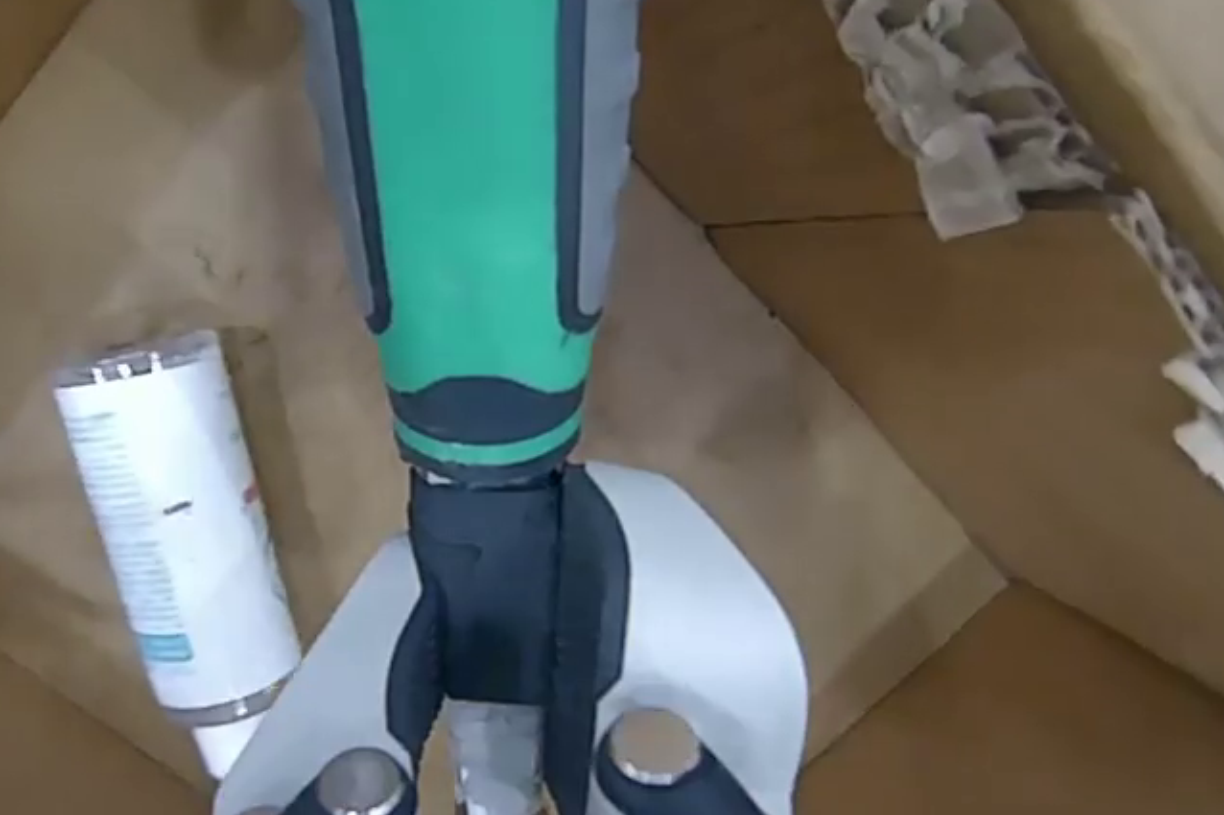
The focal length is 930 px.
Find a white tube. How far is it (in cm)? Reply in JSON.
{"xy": [156, 436], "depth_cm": 20.7}
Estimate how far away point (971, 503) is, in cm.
24.1
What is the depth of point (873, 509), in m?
0.267
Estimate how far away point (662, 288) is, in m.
0.245
